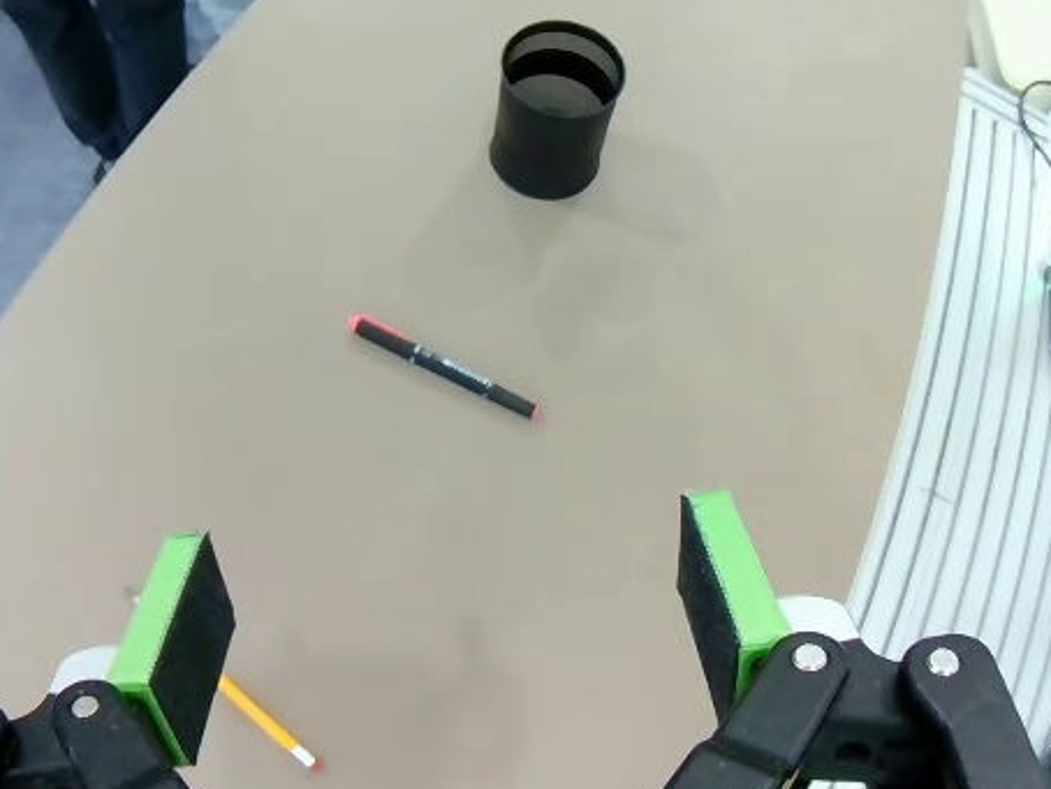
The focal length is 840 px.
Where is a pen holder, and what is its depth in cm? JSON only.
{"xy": [561, 70], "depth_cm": 56.8}
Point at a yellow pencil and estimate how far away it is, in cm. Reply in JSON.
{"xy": [309, 760], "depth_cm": 43.1}
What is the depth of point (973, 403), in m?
0.681
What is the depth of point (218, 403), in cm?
53.1
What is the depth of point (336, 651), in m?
0.467
